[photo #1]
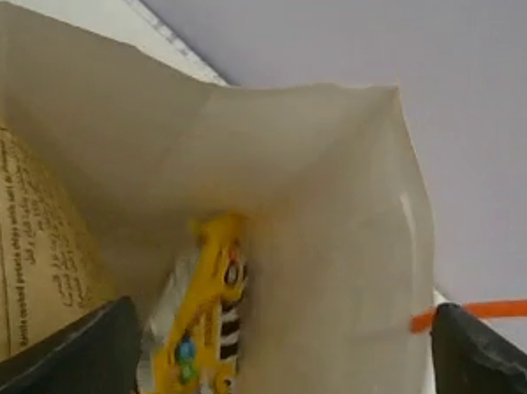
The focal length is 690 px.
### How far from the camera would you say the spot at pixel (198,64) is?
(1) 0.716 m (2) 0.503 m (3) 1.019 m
(2) 0.503 m

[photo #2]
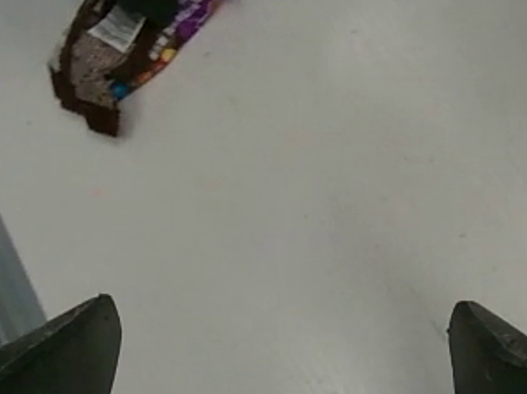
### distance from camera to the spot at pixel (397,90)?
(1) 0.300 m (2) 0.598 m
(1) 0.300 m

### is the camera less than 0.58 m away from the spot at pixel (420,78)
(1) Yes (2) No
(1) Yes

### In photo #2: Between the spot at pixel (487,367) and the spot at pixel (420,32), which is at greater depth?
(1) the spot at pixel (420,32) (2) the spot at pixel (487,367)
(1) the spot at pixel (420,32)

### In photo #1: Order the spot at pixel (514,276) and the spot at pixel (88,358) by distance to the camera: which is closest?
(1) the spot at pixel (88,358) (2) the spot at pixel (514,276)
(1) the spot at pixel (88,358)

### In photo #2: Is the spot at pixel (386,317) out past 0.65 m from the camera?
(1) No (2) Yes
(1) No

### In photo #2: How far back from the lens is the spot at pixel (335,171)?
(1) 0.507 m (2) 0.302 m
(2) 0.302 m

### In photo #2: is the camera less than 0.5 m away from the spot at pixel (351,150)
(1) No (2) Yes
(2) Yes

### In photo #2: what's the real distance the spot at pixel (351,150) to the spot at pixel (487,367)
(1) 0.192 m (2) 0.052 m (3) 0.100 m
(1) 0.192 m

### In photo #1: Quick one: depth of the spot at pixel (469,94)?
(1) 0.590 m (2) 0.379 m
(2) 0.379 m

